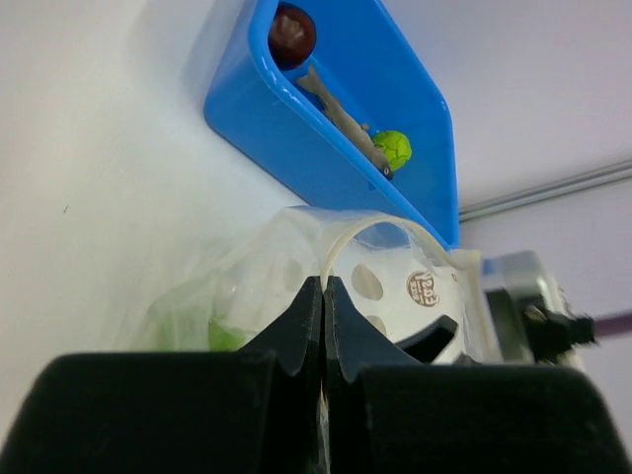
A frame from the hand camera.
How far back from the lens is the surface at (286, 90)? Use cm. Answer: 31.8 centimetres
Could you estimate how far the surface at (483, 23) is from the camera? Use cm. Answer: 56.8 centimetres
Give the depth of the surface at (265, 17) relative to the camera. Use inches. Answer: 12.5 inches
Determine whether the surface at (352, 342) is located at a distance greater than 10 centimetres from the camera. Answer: No
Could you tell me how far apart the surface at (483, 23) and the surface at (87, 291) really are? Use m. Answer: 0.618 metres
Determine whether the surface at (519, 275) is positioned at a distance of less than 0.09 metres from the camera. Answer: No
